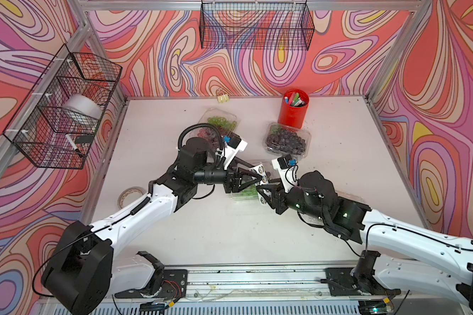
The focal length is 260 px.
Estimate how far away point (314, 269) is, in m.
0.784
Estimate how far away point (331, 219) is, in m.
0.581
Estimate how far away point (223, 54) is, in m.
1.099
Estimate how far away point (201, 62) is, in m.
1.119
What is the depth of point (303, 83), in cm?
121.7
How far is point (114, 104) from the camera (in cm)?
121.3
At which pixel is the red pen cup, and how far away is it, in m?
(294, 103), 1.069 m
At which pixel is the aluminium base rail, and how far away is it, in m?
(279, 281), 0.765 m
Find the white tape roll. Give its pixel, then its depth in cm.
(82, 104), 75.0 cm
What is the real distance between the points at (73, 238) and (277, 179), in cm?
49.4
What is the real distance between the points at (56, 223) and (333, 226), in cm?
81.8
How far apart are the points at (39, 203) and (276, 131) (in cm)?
81.8
